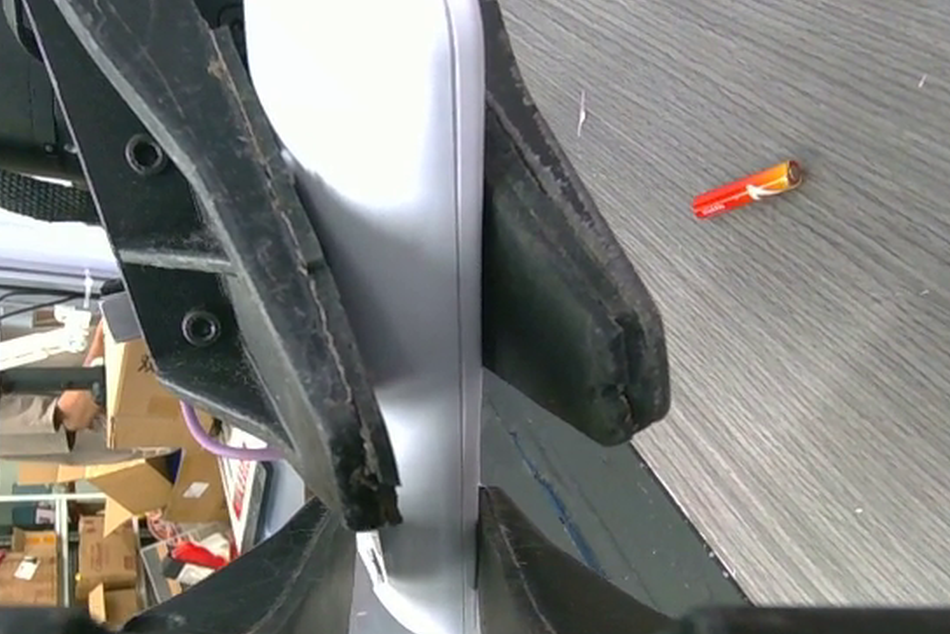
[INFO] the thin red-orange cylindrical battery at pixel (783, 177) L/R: right
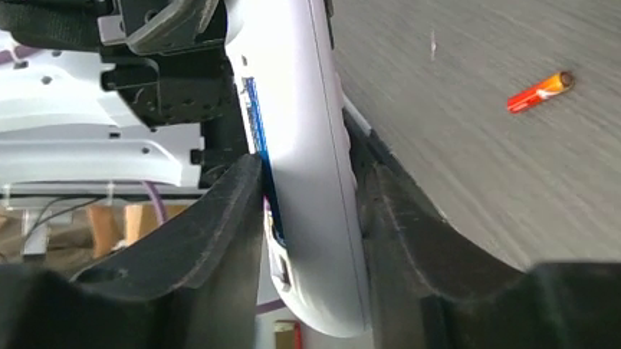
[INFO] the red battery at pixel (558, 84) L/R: right
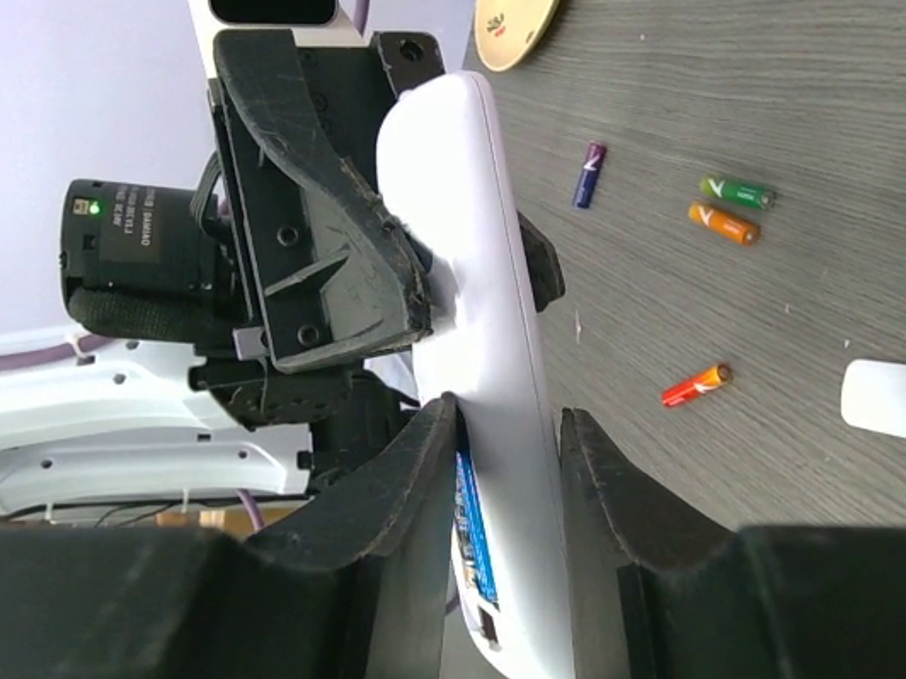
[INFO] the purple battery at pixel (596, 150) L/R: right
